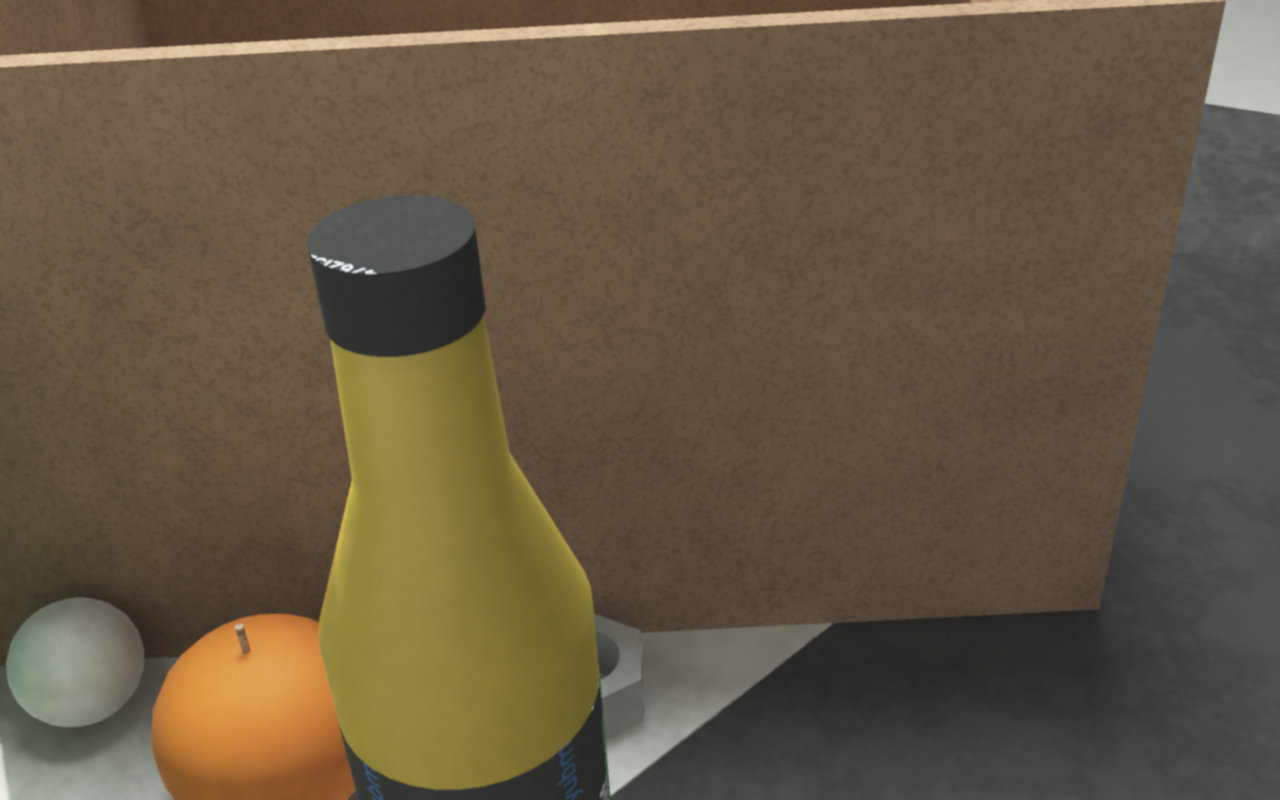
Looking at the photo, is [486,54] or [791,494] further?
[791,494]

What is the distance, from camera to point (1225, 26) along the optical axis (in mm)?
2805

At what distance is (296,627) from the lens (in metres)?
0.401

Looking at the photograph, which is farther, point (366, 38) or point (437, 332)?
point (366, 38)

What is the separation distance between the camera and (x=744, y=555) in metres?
0.455

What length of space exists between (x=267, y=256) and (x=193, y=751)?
0.143 meters

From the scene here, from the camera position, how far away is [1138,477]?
1.757 ft

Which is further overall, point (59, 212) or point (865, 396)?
point (865, 396)

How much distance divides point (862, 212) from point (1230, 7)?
2.918 m

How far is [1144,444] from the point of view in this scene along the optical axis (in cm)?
55.3

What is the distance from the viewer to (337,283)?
0.228 m

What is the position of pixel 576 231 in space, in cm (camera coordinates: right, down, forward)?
(-1.8, -4.9, 38.2)

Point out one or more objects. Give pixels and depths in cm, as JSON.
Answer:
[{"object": "bottle", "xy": [443, 536], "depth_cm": 25.6}]

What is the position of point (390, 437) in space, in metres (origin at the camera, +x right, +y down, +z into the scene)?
(-0.046, 0.007, 0.245)

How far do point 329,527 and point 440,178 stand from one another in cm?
13.6

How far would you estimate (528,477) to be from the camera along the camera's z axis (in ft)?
1.421

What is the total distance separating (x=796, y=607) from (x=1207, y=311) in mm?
298

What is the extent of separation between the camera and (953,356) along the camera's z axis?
41.0 cm
